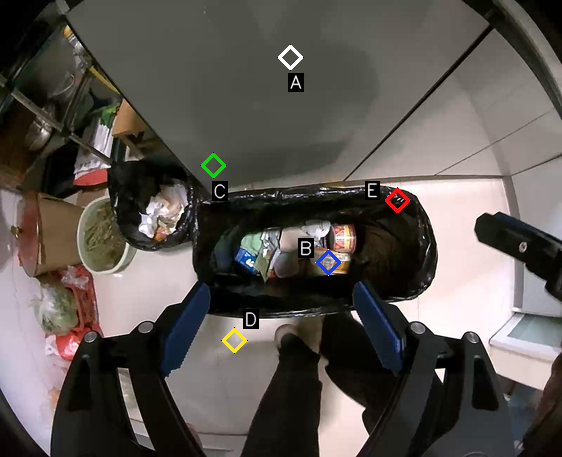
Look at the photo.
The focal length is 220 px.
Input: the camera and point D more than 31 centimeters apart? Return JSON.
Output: {"answer": true}
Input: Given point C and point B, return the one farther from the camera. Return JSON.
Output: {"answer": "point B"}
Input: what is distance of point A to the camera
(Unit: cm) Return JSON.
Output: {"answer_cm": 16.4}
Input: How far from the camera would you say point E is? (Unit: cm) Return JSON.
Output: {"answer_cm": 35.1}
